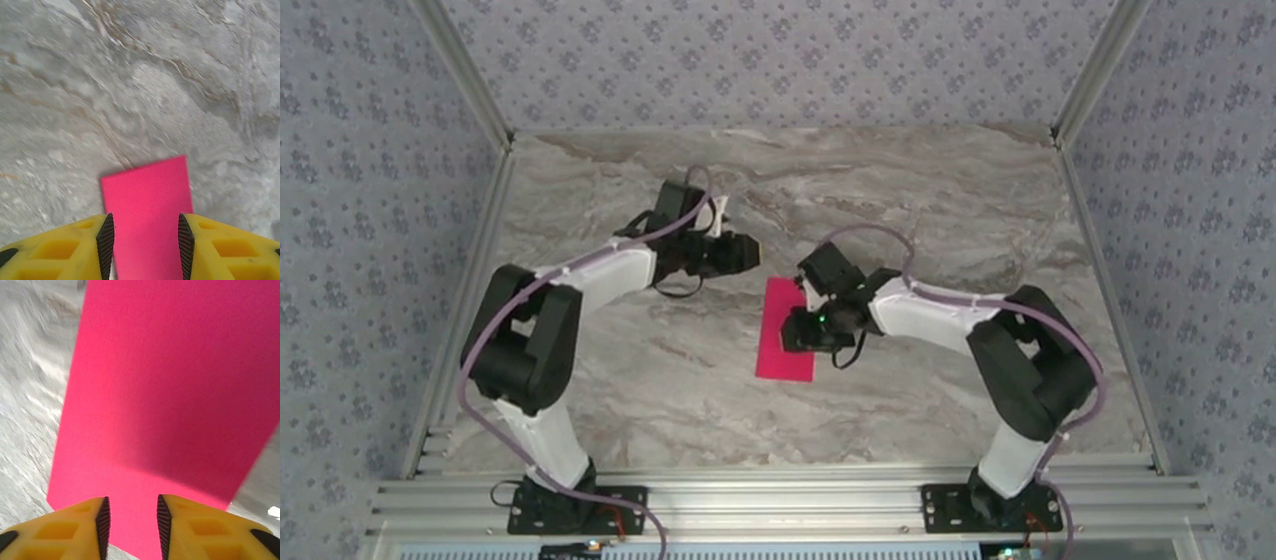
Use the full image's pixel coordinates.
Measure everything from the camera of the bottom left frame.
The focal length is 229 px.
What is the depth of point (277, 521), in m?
0.092
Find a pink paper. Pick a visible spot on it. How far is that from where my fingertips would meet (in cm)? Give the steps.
Where the fingertips would meet: at (134, 506), depth ≈ 9.3 cm
Pink paper: at (177, 397), depth ≈ 9.9 cm
Forward = object depth - fingertip depth = 9.9 - 9.3 = 0.6 cm
Right of the fingertips ≈ 1.9 cm
Down from the fingertips ≈ -4.5 cm
Straight-line distance = √(forward² + right² + down²) = √(0.6² + 1.9² + (-4.5)²) = 4.9 cm
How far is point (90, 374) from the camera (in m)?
0.116
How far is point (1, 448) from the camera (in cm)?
16.4
